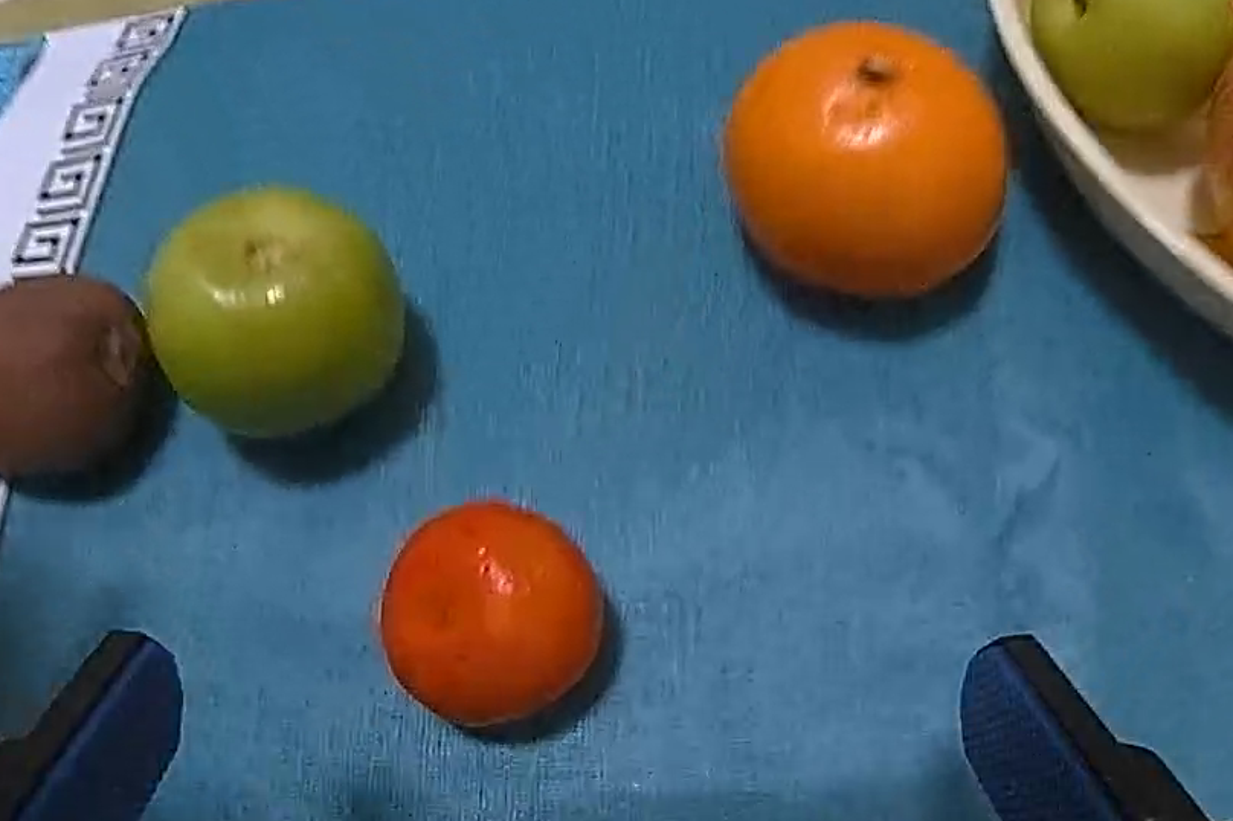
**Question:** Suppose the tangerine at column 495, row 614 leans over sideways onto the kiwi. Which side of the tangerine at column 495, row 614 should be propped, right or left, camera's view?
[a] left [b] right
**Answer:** a

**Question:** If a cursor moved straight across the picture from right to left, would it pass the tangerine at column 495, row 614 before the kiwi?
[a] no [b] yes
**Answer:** b

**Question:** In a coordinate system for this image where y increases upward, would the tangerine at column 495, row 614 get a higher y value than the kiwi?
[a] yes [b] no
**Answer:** b

